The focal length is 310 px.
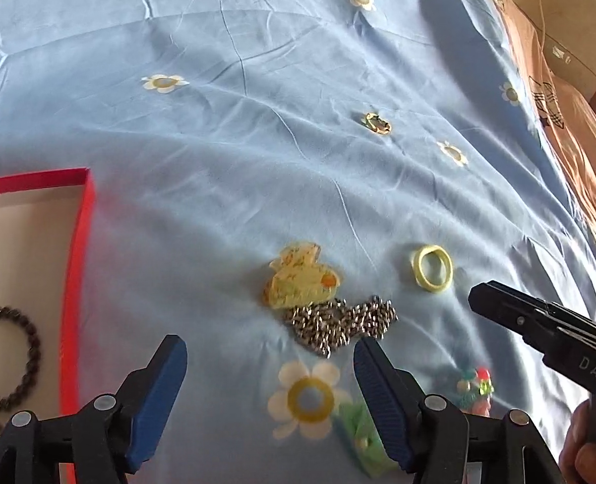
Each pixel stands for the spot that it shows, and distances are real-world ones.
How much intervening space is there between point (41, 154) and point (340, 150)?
251 mm

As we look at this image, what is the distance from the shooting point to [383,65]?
0.403 meters

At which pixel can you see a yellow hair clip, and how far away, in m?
(299, 277), 0.167 m

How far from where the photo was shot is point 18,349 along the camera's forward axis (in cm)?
11.3

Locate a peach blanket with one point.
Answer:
[576, 121]

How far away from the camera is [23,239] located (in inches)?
5.85

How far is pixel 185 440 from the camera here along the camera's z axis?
11.9cm

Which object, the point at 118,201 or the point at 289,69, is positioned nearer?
the point at 118,201

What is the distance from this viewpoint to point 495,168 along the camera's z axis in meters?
0.416

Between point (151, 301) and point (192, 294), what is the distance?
24 mm

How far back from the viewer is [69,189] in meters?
0.171

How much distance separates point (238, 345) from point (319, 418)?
59mm

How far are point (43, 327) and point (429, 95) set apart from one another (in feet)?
1.818

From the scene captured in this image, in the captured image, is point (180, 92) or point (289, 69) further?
point (289, 69)

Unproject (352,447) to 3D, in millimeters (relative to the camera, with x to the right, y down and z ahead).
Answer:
(31, 106, 134)

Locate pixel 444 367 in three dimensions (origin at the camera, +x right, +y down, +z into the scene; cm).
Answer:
(9.8, 8.0, 17.5)

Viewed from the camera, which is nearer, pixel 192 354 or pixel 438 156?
pixel 192 354

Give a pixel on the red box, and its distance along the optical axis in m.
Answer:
[80,252], 0.150 m

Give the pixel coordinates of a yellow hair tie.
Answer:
(433, 266)

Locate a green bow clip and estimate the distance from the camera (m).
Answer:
[364, 439], 0.129 m

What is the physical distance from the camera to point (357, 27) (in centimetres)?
38.1

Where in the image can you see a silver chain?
(340, 323)

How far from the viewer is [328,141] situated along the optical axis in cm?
26.0
